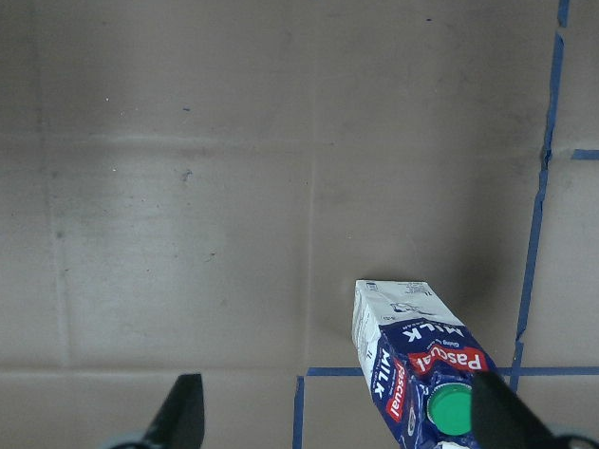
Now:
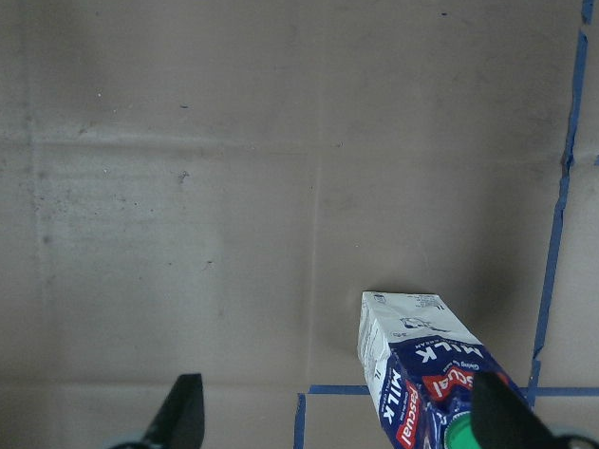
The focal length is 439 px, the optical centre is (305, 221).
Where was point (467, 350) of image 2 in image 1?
[449, 330]
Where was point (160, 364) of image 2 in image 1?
[168, 350]
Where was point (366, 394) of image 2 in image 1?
[361, 375]
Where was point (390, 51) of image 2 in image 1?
[379, 55]
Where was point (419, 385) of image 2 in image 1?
[404, 361]
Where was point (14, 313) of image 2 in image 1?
[30, 304]
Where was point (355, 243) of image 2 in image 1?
[348, 235]
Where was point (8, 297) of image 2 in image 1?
[24, 289]
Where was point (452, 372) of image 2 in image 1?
[434, 349]
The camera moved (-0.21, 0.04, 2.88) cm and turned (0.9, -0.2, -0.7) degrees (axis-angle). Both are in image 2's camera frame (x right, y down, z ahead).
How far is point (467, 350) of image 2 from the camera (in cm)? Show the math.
Match in image 1: (449, 330)
Lens distortion: small
With the camera's turn undone = (449, 330) rotated by (-0.9, 0.2, 0.7) degrees = (450, 339)
Parallax in x = 450 - 467 = -17 px
Pixels from centre = 450 - 305 = 145 px
Depth = (focal length * move right - pixels from centre * move ahead) / parallax = (439 * (-0.21) - 145 * 2.88) / (-17) = (-92.19 - 417.6) / (-17) = -509.79 / (-17) = 30.0 cm
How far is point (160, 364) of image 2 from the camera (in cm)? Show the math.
Match in image 1: (168, 350)
Lens distortion: small
With the camera's turn undone = (168, 350) rotated by (-0.9, 0.2, 0.7) degrees = (167, 356)
Parallax in y = 356 - 364 = -8 px, too small to triangulate
Depth by eye: about 42.8 cm
